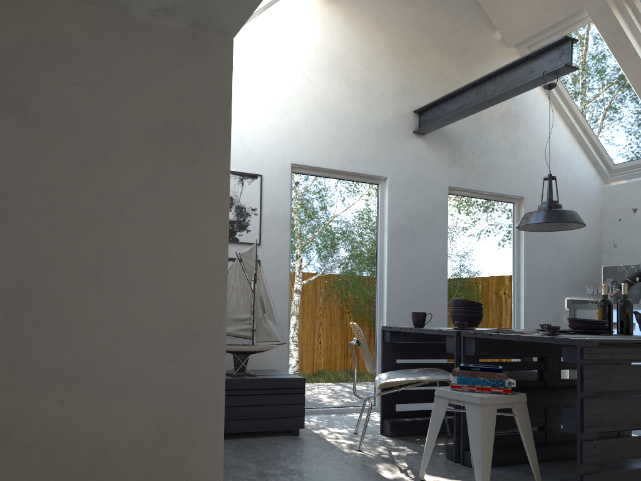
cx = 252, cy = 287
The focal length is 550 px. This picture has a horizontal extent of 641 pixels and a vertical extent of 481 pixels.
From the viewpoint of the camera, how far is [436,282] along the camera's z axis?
16.9 ft

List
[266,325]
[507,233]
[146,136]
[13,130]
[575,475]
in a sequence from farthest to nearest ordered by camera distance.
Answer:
[507,233] > [266,325] > [575,475] > [146,136] > [13,130]

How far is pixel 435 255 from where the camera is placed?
5.17 meters

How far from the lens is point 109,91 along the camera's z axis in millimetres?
2306

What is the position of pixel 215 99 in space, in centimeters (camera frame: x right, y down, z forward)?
(-16, -85, 248)

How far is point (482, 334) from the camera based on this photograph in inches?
123

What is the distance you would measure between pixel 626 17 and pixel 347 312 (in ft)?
11.6

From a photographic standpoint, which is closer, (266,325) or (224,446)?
(224,446)

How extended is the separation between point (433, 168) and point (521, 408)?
3.01 metres

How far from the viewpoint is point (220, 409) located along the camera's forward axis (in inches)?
96.4

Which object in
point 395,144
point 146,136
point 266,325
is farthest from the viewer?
point 395,144

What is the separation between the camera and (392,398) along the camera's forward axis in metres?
4.03

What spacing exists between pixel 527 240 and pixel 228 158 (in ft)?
14.0

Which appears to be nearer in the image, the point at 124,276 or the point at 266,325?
the point at 124,276

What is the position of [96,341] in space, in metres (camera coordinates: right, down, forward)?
(-0.65, 0.22, 2.26)

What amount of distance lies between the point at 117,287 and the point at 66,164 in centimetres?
54

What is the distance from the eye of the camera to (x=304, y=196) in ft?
15.6

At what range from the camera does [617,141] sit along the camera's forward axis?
18.8 feet

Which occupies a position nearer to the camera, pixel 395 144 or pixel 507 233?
pixel 395 144

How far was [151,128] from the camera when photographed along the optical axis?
2.37 metres

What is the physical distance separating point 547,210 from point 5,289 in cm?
336

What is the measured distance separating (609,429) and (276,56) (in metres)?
3.61

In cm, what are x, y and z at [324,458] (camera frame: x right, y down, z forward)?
(42, 103, 331)
